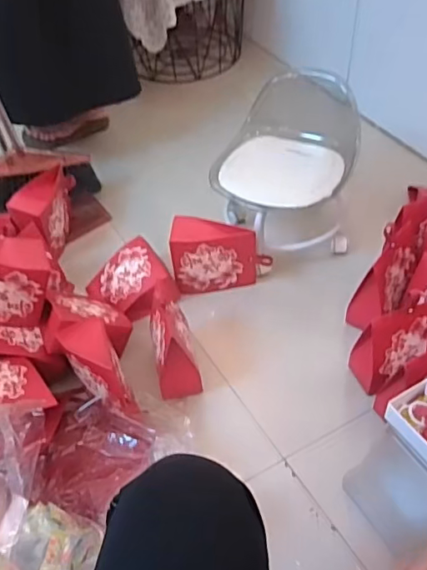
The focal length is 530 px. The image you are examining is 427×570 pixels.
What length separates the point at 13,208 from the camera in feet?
3.88

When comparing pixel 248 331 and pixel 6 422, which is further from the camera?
pixel 248 331

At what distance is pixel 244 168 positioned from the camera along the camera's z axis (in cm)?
118.9

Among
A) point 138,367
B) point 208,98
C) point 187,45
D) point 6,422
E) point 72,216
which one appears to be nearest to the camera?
point 6,422

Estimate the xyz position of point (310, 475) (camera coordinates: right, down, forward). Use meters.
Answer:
(0.167, 0.327, 0.865)

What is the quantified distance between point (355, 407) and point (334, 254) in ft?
1.32

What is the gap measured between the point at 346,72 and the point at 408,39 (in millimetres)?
218

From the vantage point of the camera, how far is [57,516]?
29.60 inches

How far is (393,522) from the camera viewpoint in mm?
768

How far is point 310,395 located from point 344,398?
0.215 ft

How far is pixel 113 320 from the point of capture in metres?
1.04

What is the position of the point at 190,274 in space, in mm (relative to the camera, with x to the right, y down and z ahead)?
(-48, -13, 1158)

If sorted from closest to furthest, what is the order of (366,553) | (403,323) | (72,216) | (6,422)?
(6,422), (366,553), (403,323), (72,216)

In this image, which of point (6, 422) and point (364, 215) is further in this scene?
point (364, 215)

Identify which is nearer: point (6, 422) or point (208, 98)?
point (6, 422)

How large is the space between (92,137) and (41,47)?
1.172 ft

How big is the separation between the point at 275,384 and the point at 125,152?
0.97m

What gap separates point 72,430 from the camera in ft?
2.99

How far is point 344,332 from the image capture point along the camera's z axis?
3.687 feet

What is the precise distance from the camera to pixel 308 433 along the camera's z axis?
3.069ft

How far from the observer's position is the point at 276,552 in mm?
779

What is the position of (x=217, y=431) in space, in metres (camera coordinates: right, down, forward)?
(0.007, 0.267, 0.928)

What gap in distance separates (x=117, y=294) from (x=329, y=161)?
1.710ft
